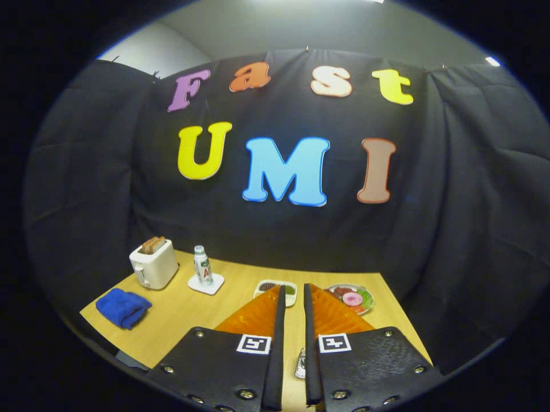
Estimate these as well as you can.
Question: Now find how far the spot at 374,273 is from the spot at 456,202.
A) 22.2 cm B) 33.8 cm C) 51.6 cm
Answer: C

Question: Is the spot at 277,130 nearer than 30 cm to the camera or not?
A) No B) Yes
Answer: A

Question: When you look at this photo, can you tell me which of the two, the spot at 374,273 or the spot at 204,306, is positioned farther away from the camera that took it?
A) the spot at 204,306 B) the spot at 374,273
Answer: B

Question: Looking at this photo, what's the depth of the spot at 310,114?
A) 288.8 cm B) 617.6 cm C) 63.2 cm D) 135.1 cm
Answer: C

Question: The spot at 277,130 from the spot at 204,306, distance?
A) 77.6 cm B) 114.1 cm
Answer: A

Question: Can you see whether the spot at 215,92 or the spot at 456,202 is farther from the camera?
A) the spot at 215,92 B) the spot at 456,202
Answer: A

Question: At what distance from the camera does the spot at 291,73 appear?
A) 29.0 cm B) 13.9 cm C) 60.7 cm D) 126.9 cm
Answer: C

